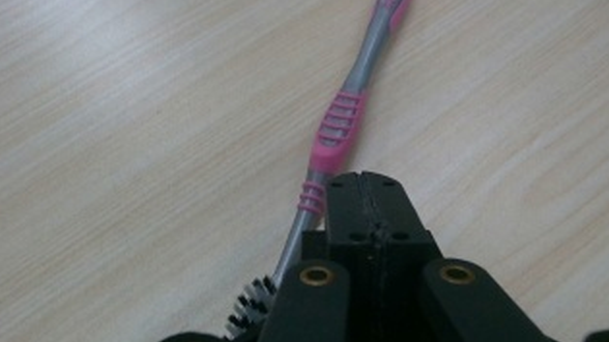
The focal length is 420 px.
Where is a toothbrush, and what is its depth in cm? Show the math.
Location: (337, 134)
Opposite edges: (313, 146), (343, 160)
Apparent size = √((343 - 313)² + (160 - 146)²) = 33 px
True size ≈ 1.1 cm
Depth = focal length × true size / apparent size = 420 × 1.1 / 33 = 14.0 cm
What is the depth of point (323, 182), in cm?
14.0
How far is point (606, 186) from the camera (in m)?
0.136
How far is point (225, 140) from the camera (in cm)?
16.3
